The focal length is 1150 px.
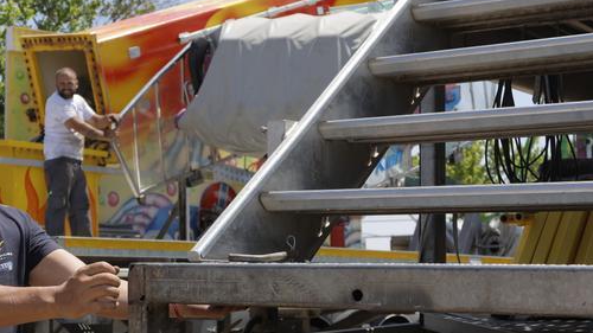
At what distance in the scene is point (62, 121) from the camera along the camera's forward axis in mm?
9562

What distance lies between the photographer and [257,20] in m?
9.65

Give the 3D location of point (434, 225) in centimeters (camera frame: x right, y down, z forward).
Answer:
(56, 24, 471)

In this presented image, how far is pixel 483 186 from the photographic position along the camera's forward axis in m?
3.55

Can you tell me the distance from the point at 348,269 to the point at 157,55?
24.2 feet

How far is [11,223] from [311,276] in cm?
113

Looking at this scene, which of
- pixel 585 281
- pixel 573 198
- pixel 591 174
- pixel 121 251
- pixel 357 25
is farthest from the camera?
pixel 357 25

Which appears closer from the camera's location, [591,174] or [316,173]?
[316,173]

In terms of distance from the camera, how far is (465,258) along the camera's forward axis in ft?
34.5

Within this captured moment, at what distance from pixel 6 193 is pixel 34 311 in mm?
7068

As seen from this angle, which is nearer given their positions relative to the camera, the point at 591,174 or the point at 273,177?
the point at 273,177

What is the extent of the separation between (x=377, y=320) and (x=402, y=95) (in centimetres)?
482

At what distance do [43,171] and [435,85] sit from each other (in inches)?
242

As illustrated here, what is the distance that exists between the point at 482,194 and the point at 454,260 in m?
5.81

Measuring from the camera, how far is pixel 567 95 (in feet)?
19.1

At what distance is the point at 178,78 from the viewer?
9.91 meters

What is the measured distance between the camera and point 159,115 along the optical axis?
977 cm

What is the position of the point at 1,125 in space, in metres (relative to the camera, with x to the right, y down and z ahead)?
(-5.99, -0.84, 23.34)

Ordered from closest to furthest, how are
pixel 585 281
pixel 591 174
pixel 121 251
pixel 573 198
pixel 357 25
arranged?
pixel 585 281, pixel 573 198, pixel 591 174, pixel 121 251, pixel 357 25

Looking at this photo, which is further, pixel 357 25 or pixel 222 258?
pixel 357 25

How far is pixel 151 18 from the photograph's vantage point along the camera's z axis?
10540mm

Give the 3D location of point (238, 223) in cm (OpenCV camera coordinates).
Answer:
(-18, 18, 366)

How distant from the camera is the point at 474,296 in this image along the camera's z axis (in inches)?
108
